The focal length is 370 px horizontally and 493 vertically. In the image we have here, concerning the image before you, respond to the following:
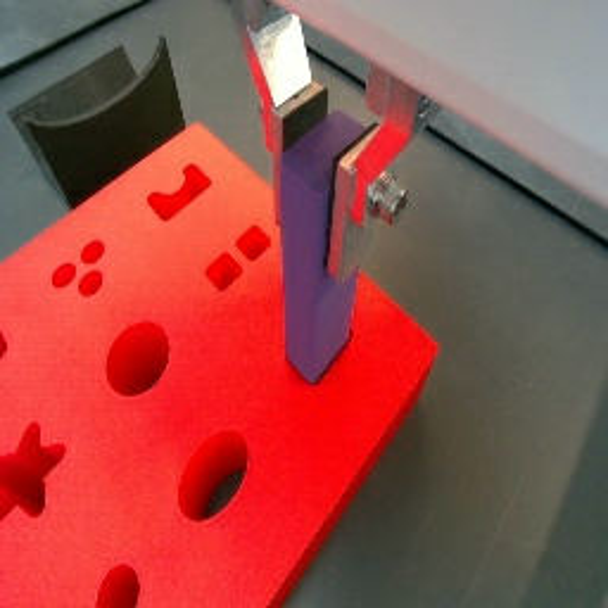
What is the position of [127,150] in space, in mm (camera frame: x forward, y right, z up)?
(329, -151, 104)

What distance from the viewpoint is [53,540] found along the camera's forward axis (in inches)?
6.53

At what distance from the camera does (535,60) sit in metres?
0.06

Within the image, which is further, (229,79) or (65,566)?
(229,79)

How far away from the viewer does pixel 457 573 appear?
199 millimetres

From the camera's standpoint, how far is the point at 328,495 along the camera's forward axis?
17.2cm

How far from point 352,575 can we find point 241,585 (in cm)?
7.2

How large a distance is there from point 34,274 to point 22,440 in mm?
85

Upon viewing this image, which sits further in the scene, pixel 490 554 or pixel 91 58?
pixel 91 58

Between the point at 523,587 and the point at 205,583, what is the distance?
16.6cm

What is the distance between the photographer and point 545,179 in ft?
1.03

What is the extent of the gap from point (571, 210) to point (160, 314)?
0.32 metres

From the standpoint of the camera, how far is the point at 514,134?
63mm

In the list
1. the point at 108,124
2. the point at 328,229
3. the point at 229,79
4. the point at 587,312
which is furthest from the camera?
the point at 229,79

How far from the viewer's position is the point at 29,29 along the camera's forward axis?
0.44 meters

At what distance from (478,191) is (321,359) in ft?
0.73

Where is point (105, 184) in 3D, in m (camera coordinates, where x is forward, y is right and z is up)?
(0.329, -0.170, 0.082)

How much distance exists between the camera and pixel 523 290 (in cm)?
27.8

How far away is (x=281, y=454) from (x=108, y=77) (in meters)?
0.35

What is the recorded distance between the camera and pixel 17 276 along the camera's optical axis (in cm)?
23.4

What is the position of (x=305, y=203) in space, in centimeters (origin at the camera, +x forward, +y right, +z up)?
(12.7, 0.3, 2.7)

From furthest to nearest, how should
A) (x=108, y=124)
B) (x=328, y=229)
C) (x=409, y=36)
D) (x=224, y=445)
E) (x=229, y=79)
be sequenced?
1. (x=229, y=79)
2. (x=108, y=124)
3. (x=224, y=445)
4. (x=328, y=229)
5. (x=409, y=36)

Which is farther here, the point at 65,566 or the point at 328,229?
the point at 65,566
